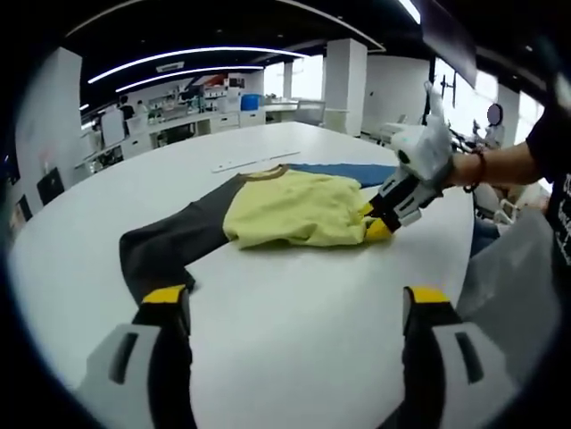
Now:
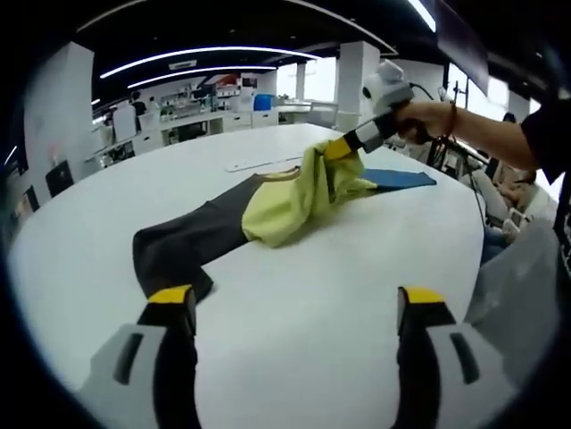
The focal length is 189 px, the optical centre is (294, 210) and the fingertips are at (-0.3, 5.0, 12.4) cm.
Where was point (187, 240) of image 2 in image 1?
[171, 242]
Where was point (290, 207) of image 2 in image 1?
[272, 206]
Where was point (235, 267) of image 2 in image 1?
[218, 267]
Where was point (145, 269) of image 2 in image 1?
[132, 271]
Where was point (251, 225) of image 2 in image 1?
[232, 225]
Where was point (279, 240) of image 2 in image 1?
[262, 240]
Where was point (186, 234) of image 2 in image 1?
[170, 236]
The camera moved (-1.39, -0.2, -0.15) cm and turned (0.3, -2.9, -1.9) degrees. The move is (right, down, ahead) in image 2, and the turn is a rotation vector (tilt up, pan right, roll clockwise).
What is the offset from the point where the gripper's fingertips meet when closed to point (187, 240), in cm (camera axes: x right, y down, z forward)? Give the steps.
Match in image 1: (171, 242)
Lens distortion: too large to triangulate
Depth: about 25.4 cm
Right of the camera: about -16.3 cm
Down from the camera: about 4.7 cm
Offset = (right, down, depth) - fingertips = (-16.3, 4.7, 25.4) - (-0.3, 5.0, 12.4) = (-16.0, -0.3, 13.0) cm
If I closed now, would that point be between the fingertips? no
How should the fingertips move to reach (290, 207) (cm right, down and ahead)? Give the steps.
Match in image 1: (272, 206)
Lens distortion: small
Without the rotation = (272, 206) rotated by (-0.3, 2.9, 1.9) degrees = (282, 206)
Parallax in x = 282 - 290 = -8 px, too small to triangulate
Depth: about 30.8 cm
Right of the camera = (x - centre x) * depth / focal length = (290 - 294) * 30.8 / 189 = -0.7 cm
Down from the camera = (y - centre y) * depth / focal length = (207 - 210) * 30.8 / 189 = -0.5 cm
Offset = (right, down, depth) - fingertips = (-0.7, -0.5, 30.8) - (-0.3, 5.0, 12.4) = (-0.4, -5.5, 18.4) cm
If I closed now, would that point be between the fingertips? no
